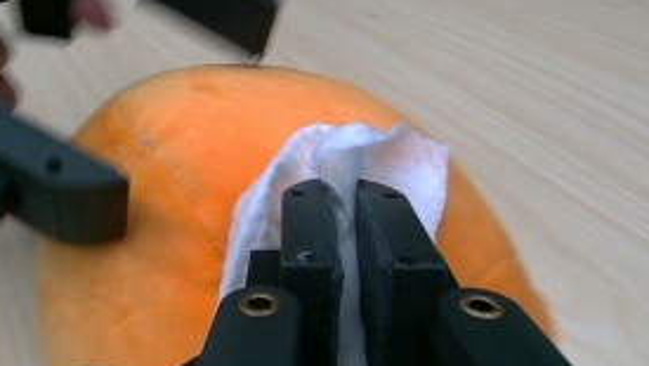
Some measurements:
Operator: From where this photo was taken, how far away is the crumpled white wipe located at 343,149, in mm?
Robot: 107 mm
Operator: Estimate the distance from the camera to the spot at pixel 572,190. I need it in mm.
Robot: 249 mm
Operator: Which object lies further away from the lens, the spot at pixel 395,175 or the spot at pixel 560,105?
Robot: the spot at pixel 560,105
Operator: Where along the depth axis is the spot at pixel 522,343, counting from the camera, in mm?
Robot: 62 mm
Operator: The spot at pixel 277,317: more than 40 mm from the lens or not? Reply YES or NO.
Robot: YES
Operator: Between the spot at pixel 409,46 and the spot at pixel 319,362, which is nearer the lens?
Robot: the spot at pixel 319,362
